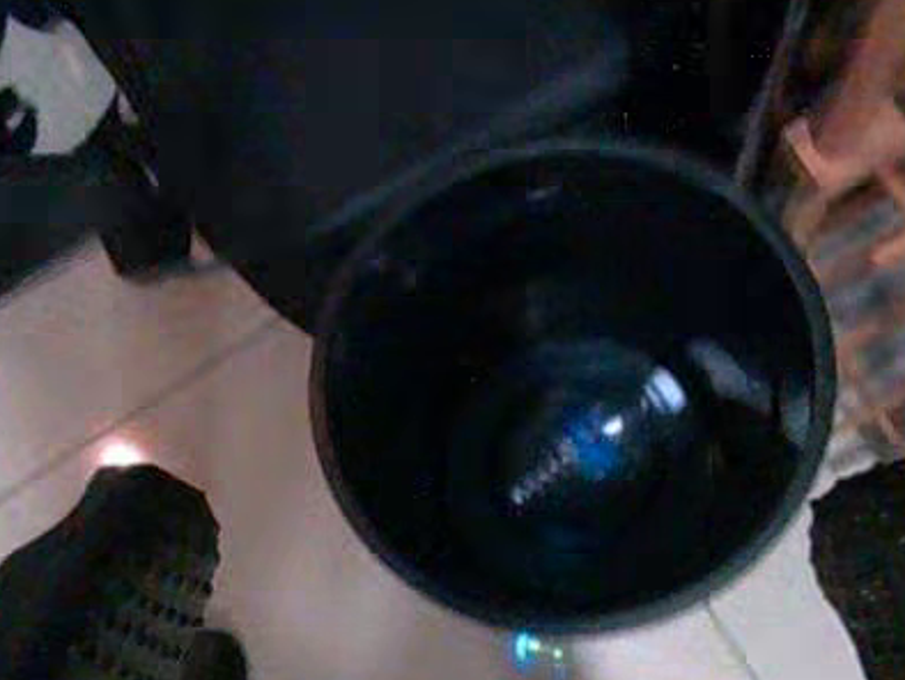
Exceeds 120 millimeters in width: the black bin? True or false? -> True
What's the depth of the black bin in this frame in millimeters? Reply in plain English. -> It's 636 millimeters away.
